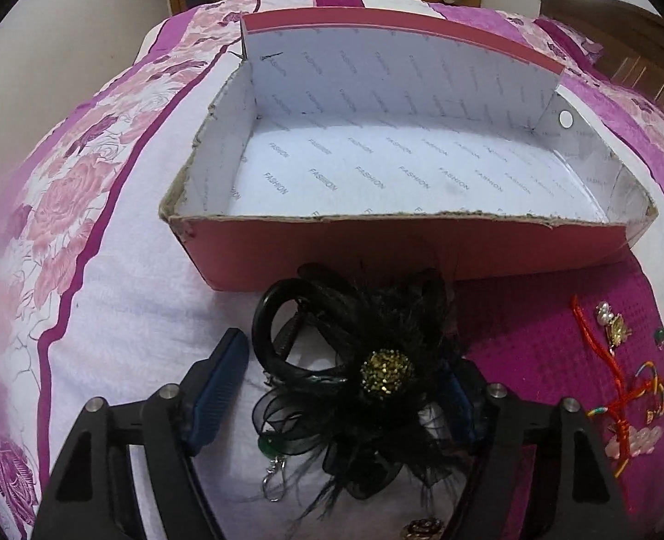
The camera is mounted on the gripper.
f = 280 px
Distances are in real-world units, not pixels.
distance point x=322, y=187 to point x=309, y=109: 10 centimeters
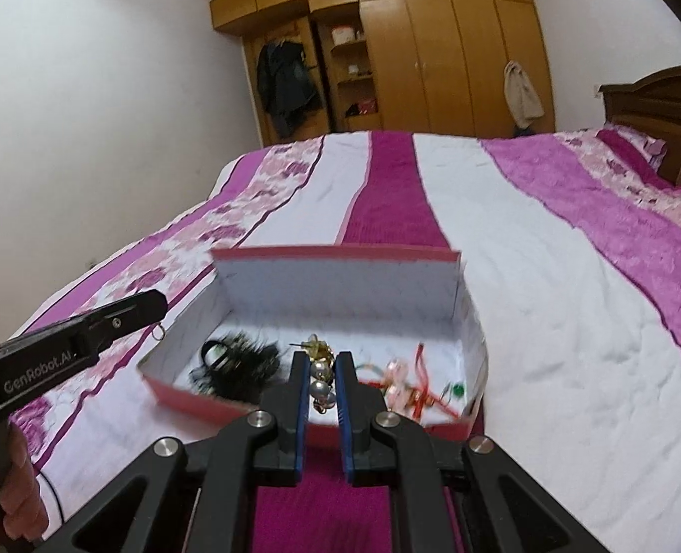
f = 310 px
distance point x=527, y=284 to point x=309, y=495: 32 centimeters
